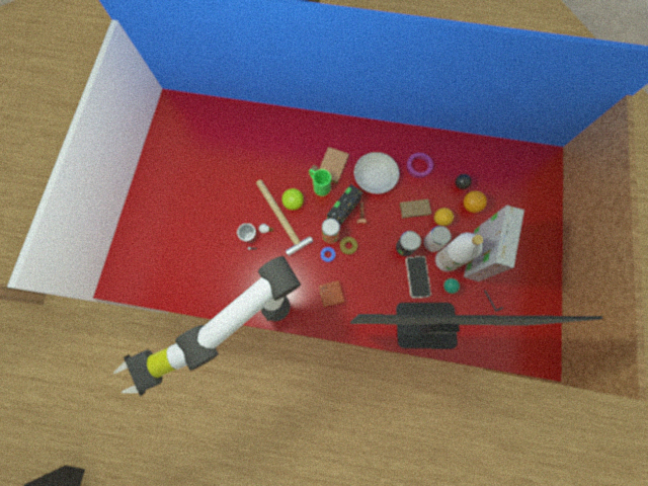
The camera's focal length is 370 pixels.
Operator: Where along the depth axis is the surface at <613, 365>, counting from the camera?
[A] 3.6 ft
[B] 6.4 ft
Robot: [A]
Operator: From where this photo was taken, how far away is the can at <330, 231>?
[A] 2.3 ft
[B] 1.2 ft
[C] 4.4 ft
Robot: [C]
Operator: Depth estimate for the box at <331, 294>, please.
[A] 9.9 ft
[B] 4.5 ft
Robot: [B]
